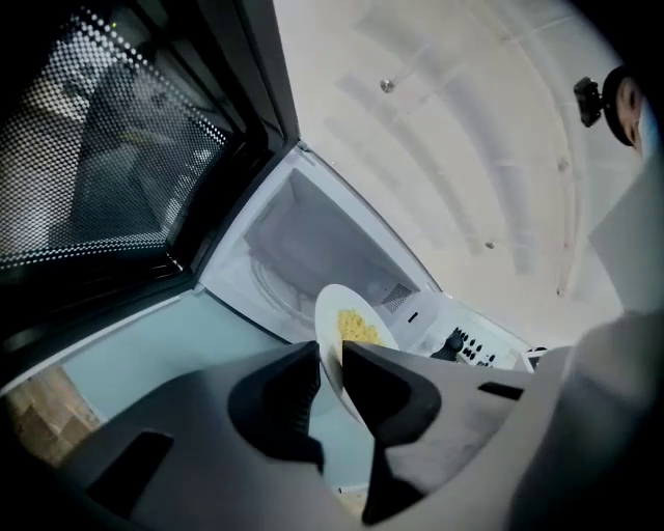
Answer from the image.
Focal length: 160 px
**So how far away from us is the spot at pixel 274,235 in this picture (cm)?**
Somewhere near 44.4 centimetres.

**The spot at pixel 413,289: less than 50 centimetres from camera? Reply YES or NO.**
YES.

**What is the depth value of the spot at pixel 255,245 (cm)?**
It's about 36.8 centimetres away.

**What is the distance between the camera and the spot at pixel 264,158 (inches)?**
The camera is 5.2 inches from the spot at pixel 264,158.

